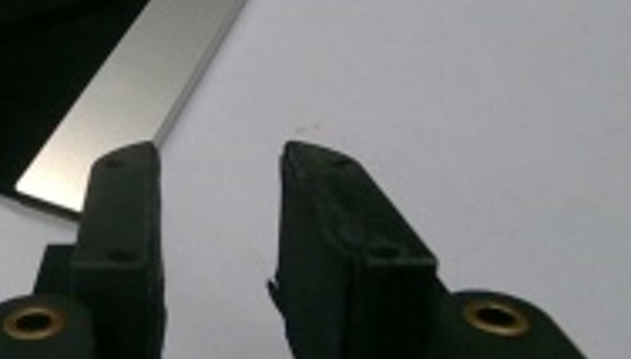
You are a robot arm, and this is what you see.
- how much farther the spot at pixel (283,129) is than the spot at pixel (307,313): 14 centimeters
- depth at the spot at pixel (162,119): 22 centimeters
- the spot at pixel (350,293) depth (from camera): 8 centimeters
- depth of the spot at pixel (48,162): 20 centimeters
- the spot at pixel (115,98) distance from viewpoint: 23 centimeters
- Euclidean distance the spot at pixel (48,162) to the spot at pixel (162,119): 4 centimeters
- the spot at pixel (625,35) distance from lens: 28 centimeters
